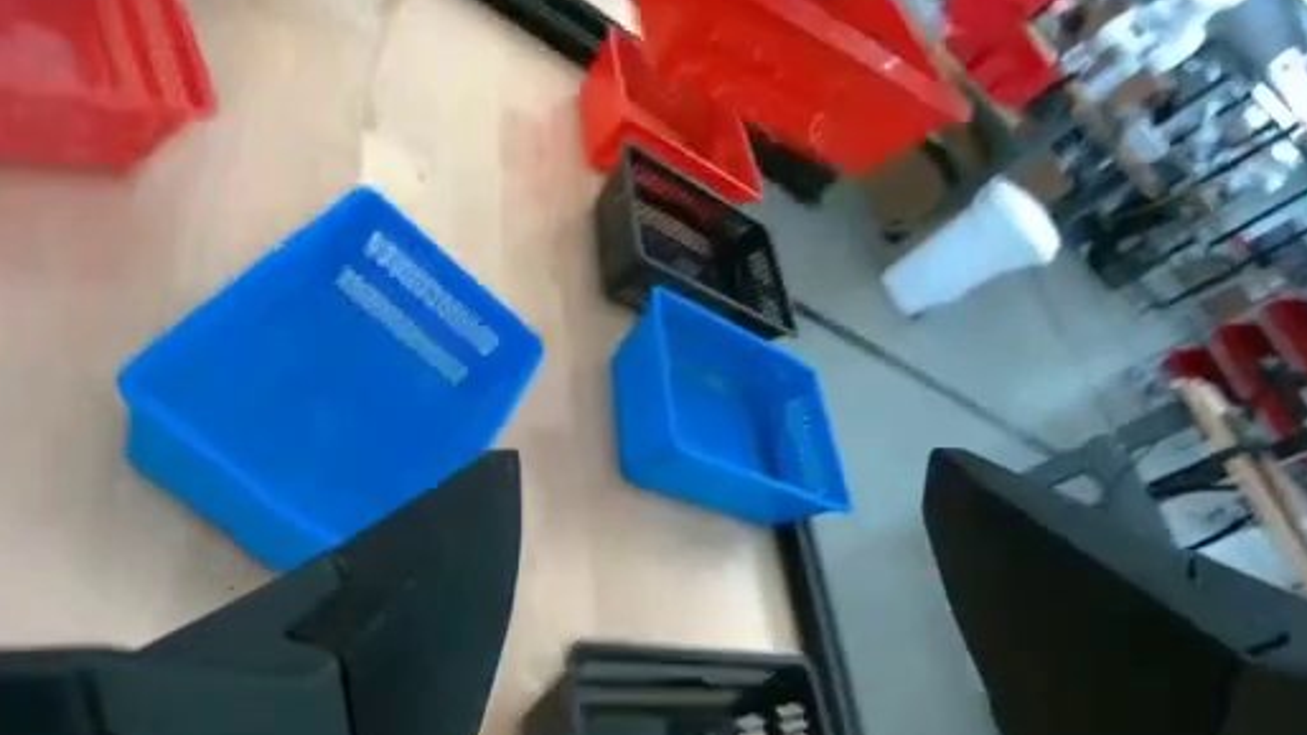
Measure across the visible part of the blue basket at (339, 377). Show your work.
True size ≈ 14.9 cm
Edges: (183, 500), (471, 278)
Size in the image = √((471 - 183)² + (500 - 278)²) = 364 px
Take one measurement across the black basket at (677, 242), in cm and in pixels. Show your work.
True size ≈ 15.7 cm
Edges: (596, 209), (790, 306)
Size in the image = √((790 - 596)² + (306 - 209)²) = 217 px
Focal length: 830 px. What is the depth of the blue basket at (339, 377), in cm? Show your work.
Distance from the camera = focal length · true size / size in the image = 830 · 14.9 / 364 = 34.0 cm
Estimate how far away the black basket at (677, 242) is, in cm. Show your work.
Distance from the camera = focal length · true size / size in the image = 830 · 15.7 / 217 = 60.1 cm
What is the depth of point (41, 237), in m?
0.311
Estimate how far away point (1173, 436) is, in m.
2.464
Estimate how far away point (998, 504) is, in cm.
8.8
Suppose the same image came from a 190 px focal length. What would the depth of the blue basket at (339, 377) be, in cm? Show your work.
Distance from the camera = focal length · true size / size in the image = 190 · 14.9 / 364 = 7.8 cm
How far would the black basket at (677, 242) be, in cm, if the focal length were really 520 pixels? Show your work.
Distance from the camera = focal length · true size / size in the image = 520 · 15.7 / 217 = 37.6 cm
